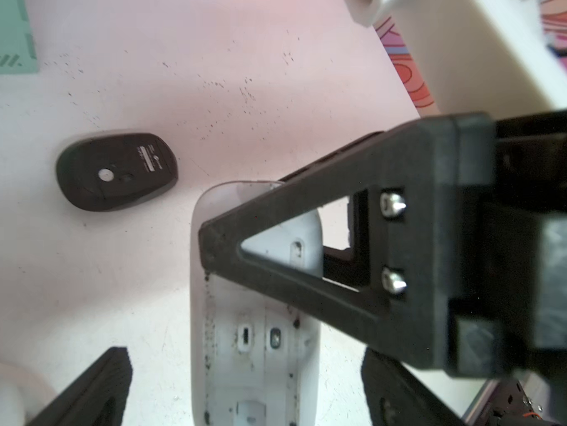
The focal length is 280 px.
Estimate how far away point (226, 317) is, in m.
0.113
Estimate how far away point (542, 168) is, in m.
0.067
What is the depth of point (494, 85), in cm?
8.3
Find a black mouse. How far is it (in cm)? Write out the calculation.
Position in the image: (114, 171)
Endpoints: (111, 135), (122, 208)
Size in pixels = sqrt((122 - 111)^2 + (208 - 135)^2) = 74 px
True size: about 6.0 cm
Distance from the camera = focal length * true size / size in pixels = 280 * 6.0 / 74 = 22.7 cm
